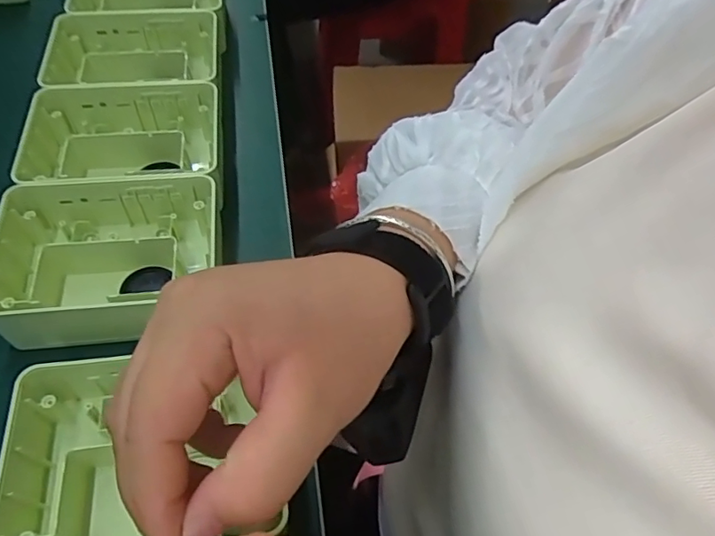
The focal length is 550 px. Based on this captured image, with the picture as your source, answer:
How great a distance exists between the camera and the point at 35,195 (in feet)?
1.229

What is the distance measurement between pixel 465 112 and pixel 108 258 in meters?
0.255

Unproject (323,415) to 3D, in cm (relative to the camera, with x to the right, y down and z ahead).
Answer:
(-1.1, 4.8, 17.7)

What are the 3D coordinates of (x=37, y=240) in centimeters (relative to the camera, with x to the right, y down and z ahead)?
(-23.1, -2.0, 38.8)

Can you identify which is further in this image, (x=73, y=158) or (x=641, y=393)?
(x=73, y=158)

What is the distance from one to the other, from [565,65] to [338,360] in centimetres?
20.3

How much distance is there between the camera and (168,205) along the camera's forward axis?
39.5cm

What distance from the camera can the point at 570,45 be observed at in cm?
28.1

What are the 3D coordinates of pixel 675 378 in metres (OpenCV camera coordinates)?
(0.096, 0.033, 0.169)

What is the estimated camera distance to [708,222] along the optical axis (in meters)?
0.174

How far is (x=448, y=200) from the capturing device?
0.262m

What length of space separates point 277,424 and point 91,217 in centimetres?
29.9

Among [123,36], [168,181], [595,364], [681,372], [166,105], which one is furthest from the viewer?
[123,36]

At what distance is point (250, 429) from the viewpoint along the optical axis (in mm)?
174

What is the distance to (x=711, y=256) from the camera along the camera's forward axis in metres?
0.171

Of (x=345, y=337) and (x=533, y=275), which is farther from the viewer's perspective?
(x=533, y=275)

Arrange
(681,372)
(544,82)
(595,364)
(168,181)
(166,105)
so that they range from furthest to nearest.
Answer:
(166,105) → (168,181) → (544,82) → (595,364) → (681,372)

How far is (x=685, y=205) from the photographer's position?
18.0cm

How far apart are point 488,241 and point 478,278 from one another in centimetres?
2.1

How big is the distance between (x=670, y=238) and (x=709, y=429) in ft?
0.200

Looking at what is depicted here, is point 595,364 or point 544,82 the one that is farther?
point 544,82

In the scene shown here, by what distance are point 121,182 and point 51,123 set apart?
4.09 inches

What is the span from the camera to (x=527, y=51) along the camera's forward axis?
0.316 m
